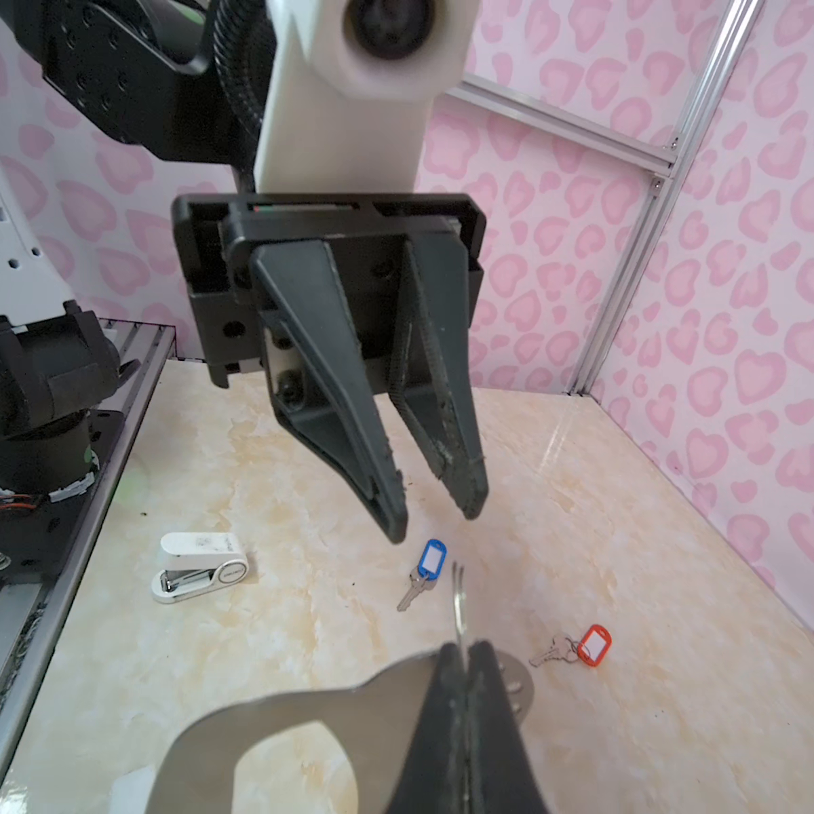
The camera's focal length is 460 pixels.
Q: Tap the orange-tagged key at <595, 642> on its side nearest the blue-tagged key at <423, 578>. Does it scoot left or right as the camera sees it?
Options: right | left
A: right
Q: From this camera angle, which side of the blue-tagged key at <423, 578> should you avoid searching to find the orange-tagged key at <595, 642>: right or left?
Options: right | left
A: left
